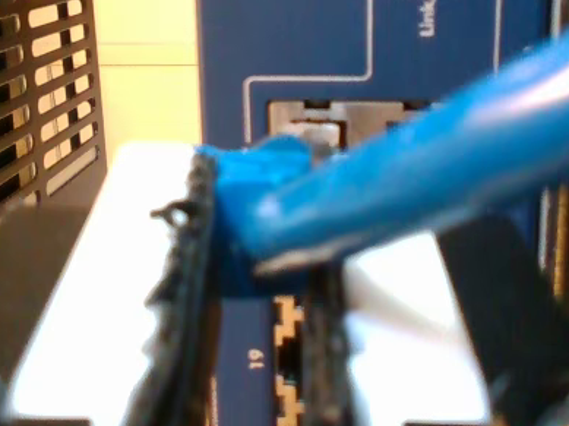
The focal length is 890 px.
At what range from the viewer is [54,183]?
1.560ft

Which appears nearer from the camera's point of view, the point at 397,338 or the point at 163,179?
the point at 397,338

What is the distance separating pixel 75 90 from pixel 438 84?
16.23 inches

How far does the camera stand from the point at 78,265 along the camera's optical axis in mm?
83

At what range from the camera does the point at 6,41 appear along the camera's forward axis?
40.4 centimetres

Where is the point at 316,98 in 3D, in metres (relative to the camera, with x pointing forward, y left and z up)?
(0.118, -0.004, 0.015)

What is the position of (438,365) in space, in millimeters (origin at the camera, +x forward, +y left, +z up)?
(71, -12, -12)

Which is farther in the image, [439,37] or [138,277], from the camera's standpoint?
[439,37]

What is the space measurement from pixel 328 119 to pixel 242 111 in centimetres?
1.2

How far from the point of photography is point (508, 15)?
0.368 feet

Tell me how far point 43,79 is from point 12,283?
0.393 meters

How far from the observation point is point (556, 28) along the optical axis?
0.111m

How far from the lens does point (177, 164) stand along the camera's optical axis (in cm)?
10.4

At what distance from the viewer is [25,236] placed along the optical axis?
8.8cm

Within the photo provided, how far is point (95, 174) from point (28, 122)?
0.340 ft

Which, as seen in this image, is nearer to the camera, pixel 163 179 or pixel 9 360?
pixel 9 360

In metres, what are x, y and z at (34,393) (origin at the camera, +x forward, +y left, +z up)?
(0.067, 0.019, -0.013)

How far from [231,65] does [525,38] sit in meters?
0.038

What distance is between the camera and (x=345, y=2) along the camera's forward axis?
0.114 meters

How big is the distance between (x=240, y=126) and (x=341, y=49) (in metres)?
0.017

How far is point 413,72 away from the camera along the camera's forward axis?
115 mm
